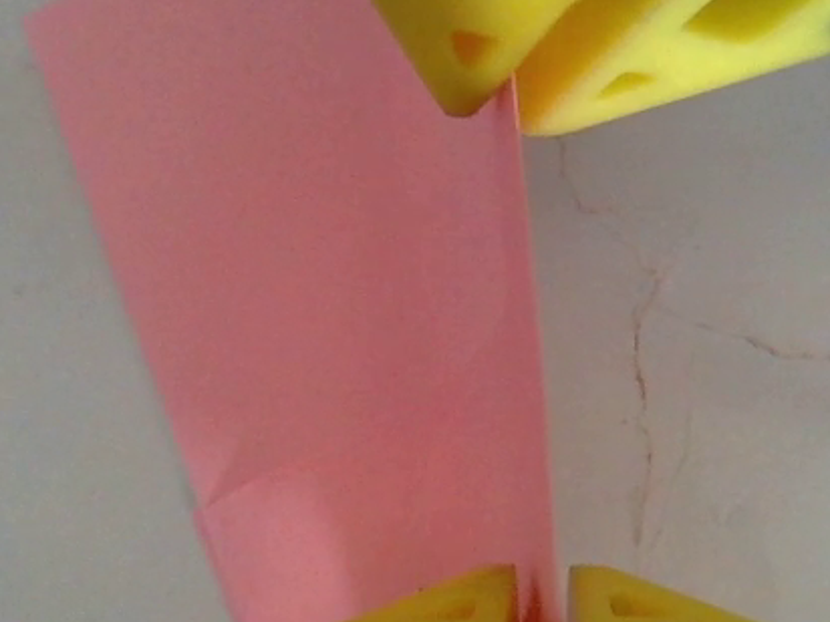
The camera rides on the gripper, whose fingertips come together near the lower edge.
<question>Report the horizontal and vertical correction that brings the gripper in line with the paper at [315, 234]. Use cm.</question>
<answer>left 4; up 3</answer>
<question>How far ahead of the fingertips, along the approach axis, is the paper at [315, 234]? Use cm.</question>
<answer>5</answer>
